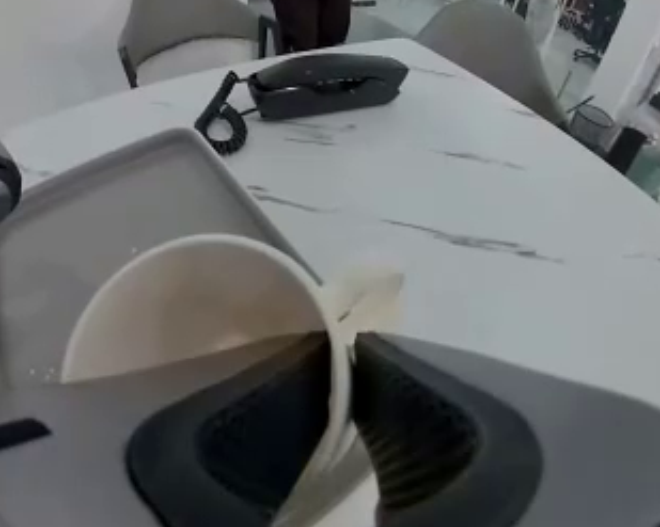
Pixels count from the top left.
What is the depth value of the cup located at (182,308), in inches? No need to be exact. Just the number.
5

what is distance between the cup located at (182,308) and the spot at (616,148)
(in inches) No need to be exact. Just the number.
85

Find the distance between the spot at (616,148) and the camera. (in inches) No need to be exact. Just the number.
53

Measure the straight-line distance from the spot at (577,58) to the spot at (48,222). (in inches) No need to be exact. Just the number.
219

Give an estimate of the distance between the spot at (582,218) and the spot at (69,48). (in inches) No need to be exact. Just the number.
55

